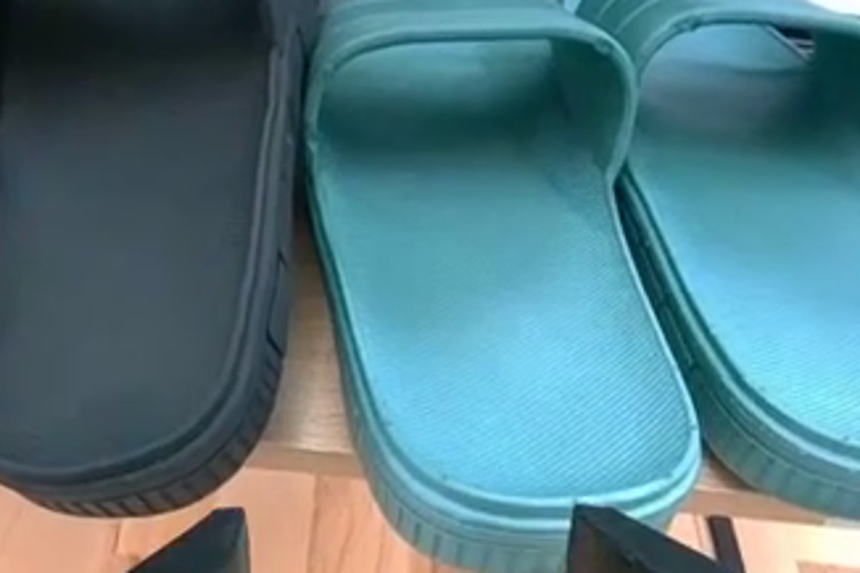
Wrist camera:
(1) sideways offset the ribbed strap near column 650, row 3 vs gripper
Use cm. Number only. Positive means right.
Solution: +8.9
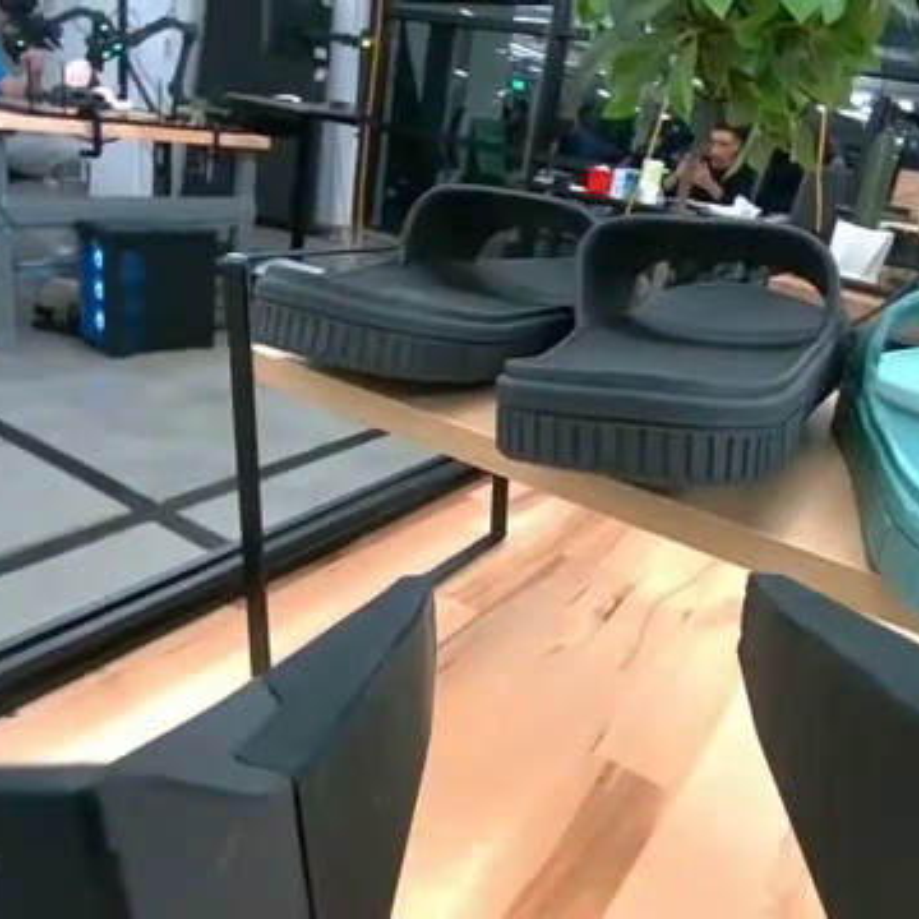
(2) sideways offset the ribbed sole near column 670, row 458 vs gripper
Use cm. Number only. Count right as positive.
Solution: +2.9
